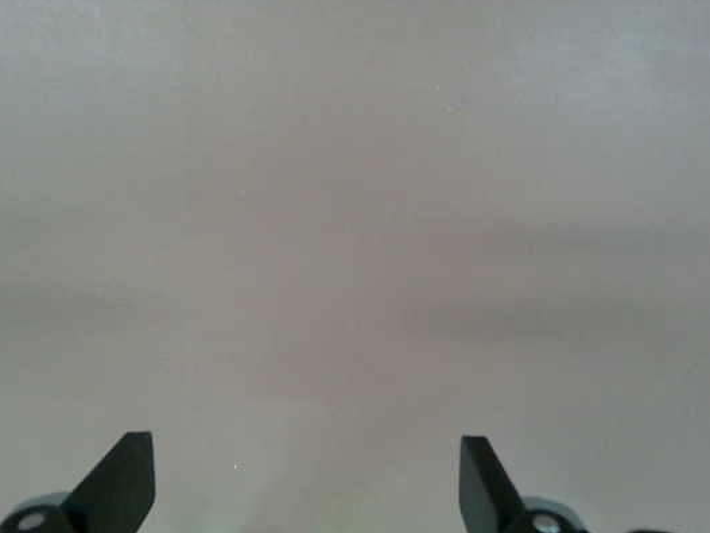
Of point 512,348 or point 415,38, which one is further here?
point 512,348

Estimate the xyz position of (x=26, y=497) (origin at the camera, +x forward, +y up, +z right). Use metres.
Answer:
(0.629, -0.282, -0.402)

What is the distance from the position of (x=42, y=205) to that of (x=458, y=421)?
0.51m

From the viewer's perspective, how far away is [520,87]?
1.667 ft

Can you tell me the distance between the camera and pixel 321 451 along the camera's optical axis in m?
0.62

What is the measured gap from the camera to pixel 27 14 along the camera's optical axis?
470 mm

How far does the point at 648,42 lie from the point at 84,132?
55.7cm

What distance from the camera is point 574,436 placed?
629 mm

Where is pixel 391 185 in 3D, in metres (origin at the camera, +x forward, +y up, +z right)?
(0.533, 0.083, 0.037)

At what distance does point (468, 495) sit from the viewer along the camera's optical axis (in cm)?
14.1

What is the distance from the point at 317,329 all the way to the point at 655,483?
1.529 ft

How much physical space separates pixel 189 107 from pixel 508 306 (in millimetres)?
393

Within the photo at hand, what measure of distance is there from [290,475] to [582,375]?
1.197 ft

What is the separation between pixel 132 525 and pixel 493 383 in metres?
0.52

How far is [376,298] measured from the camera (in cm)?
56.9

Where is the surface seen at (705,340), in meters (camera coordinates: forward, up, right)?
(0.596, -0.084, 0.398)

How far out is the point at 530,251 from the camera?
0.56 meters

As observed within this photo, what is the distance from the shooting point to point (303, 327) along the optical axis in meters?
0.57

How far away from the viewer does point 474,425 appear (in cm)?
62.0

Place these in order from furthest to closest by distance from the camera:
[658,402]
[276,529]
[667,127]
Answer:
[276,529]
[658,402]
[667,127]

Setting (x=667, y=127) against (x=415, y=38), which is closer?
(x=415, y=38)

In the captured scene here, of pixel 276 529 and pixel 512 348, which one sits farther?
pixel 276 529

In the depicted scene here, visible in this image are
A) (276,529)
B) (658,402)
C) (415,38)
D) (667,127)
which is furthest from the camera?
(276,529)
